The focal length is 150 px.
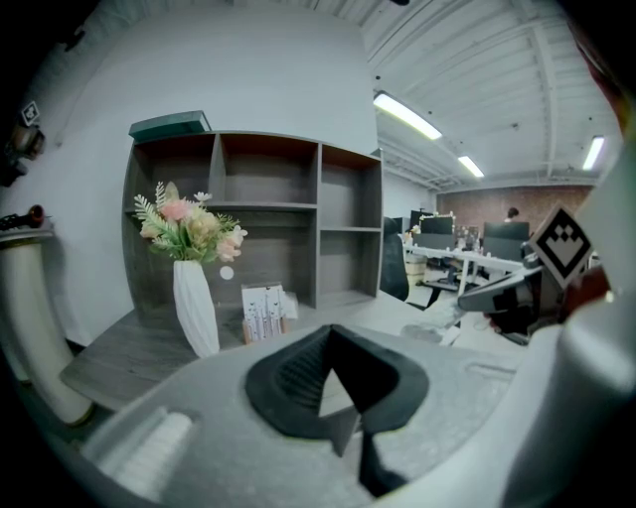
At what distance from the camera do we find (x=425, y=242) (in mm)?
2181

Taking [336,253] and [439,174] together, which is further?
[439,174]

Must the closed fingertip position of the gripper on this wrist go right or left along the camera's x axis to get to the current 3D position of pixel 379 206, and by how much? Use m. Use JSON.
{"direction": "right", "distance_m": 0.203}

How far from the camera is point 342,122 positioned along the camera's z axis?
1.758 ft

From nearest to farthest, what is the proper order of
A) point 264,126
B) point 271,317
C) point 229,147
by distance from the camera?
point 271,317, point 229,147, point 264,126

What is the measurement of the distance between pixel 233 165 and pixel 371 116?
0.69 metres

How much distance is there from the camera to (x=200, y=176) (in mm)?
396

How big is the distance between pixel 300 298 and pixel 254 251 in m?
0.24

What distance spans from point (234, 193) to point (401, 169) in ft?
13.79

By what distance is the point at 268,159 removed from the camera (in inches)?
18.67

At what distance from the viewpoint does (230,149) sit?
39.3 centimetres

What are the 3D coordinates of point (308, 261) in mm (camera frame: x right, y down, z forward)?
(-54, 35, 560)

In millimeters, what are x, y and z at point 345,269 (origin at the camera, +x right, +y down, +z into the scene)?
(97, 75, 640)

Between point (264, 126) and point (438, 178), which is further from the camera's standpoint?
point (438, 178)

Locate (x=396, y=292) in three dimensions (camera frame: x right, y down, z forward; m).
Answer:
(0.546, 0.300, 1.037)

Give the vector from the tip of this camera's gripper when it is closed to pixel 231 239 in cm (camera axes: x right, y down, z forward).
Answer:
(-18.9, -7.8, 15.8)

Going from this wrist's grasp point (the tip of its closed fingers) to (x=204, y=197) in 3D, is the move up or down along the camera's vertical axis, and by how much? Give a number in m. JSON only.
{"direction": "up", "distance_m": 0.149}

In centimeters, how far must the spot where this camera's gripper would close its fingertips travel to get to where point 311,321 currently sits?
33.4

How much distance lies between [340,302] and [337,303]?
0.01 metres

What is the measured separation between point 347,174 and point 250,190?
38.8cm

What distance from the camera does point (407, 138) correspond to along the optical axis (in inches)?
84.99

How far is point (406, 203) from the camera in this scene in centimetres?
367.0

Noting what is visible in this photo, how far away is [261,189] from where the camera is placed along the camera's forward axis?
481mm

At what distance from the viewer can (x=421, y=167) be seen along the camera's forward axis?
2914 millimetres

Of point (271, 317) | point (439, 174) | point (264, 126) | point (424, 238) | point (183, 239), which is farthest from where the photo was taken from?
point (439, 174)

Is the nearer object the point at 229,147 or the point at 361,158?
the point at 229,147

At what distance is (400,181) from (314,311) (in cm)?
431.6
